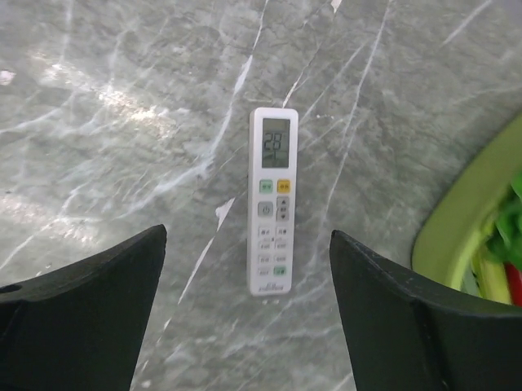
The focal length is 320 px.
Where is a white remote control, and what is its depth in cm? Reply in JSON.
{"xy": [272, 159], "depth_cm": 24.5}
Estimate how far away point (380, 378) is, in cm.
8.7
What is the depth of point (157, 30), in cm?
23.2
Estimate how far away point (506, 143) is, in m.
0.273
